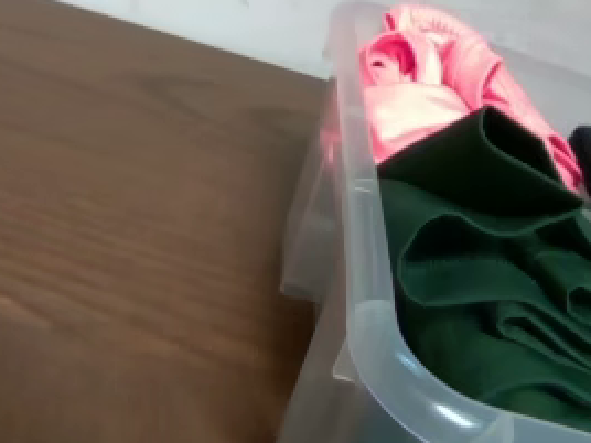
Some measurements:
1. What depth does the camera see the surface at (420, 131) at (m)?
Maybe 0.320 m.
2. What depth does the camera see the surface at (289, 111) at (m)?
Maybe 0.551 m.
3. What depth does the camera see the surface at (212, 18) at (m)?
Maybe 0.587 m.
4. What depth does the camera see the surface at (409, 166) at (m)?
Maybe 0.231 m.
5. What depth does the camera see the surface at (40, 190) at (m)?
Maybe 0.376 m.
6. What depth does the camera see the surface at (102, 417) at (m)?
Maybe 0.282 m.
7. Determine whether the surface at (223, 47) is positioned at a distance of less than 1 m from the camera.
yes
